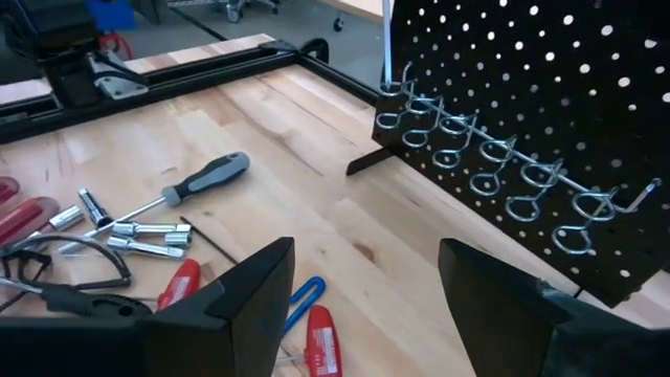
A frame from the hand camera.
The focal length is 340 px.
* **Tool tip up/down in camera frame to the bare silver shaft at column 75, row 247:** down
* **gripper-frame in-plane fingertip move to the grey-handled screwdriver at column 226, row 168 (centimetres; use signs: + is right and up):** (-13.7, -5.6)
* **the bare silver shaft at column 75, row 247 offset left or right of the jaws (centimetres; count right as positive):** -25.9
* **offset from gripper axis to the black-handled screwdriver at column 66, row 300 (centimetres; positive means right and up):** (-22.3, -11.7)
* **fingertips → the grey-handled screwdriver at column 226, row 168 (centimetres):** 31.3
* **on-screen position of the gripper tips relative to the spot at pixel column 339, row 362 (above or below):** above
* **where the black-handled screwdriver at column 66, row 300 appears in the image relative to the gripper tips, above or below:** below
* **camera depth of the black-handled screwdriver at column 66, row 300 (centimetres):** 26.3
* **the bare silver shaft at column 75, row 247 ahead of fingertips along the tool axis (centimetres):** 18.3
